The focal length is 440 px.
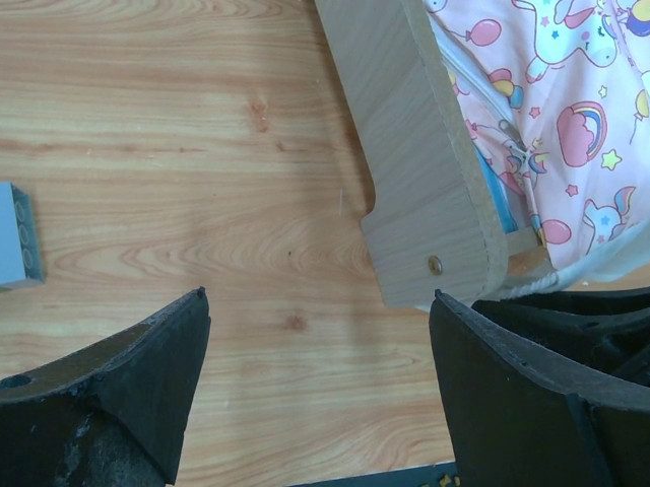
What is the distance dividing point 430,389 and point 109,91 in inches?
13.35

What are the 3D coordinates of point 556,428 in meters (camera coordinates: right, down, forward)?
(0.037, 0.030, 0.069)

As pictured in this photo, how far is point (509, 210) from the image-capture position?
0.909 ft

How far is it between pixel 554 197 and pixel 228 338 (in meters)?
0.232

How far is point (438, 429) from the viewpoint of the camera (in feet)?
1.134

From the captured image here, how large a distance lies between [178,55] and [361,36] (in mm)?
158

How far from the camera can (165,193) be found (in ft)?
1.071

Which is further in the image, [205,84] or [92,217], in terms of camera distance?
[205,84]

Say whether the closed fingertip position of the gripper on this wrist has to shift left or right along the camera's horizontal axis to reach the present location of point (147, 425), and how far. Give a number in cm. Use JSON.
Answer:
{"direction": "left", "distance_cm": 3.7}

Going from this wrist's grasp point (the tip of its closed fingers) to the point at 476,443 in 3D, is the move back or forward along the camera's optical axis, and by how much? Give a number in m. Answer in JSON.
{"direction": "back", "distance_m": 0.046}

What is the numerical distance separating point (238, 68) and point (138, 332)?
30.5cm

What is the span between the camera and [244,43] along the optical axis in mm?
364

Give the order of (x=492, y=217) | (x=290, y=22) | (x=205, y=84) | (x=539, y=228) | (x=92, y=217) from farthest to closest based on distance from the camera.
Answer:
1. (x=290, y=22)
2. (x=205, y=84)
3. (x=92, y=217)
4. (x=539, y=228)
5. (x=492, y=217)

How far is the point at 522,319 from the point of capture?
0.236 m

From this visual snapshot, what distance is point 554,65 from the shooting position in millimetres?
238

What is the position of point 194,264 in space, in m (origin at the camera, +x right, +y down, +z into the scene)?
(-0.096, 0.015, 0.323)

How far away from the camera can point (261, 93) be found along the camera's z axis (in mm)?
359

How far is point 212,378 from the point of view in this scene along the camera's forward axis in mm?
311

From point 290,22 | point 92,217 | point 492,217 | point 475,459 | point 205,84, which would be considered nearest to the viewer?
point 475,459

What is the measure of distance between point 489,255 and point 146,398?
17.0 centimetres

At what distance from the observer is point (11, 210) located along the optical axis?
0.270 m

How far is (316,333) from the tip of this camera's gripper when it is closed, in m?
0.193

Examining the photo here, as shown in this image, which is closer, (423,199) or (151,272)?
(423,199)

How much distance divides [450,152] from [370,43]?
0.315 ft

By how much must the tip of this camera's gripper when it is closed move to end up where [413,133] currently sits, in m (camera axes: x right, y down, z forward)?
(0.051, -0.081, 0.097)

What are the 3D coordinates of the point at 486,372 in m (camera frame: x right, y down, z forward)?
(0.036, 0.029, 0.098)
